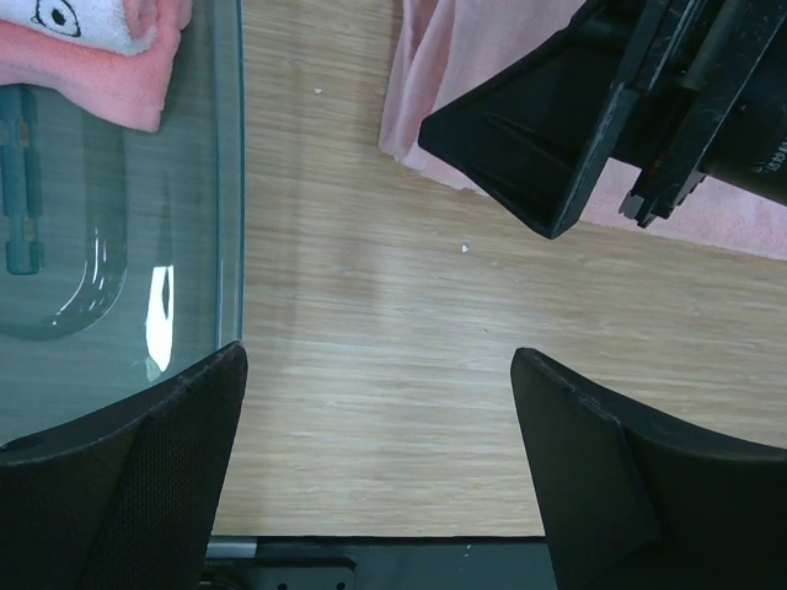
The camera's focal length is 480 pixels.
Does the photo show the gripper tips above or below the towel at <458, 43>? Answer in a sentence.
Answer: The gripper tips appear below the towel at <458, 43> in the photo.
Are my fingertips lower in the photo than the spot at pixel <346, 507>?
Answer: No.
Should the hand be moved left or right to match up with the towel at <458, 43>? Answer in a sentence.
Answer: Horizontally, the towel at <458, 43> is offset from the gripper to the right.
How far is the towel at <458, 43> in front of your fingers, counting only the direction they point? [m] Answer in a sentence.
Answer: Measured along the approach axis, the fingertips are short of the towel at <458, 43> by 0.24 m.
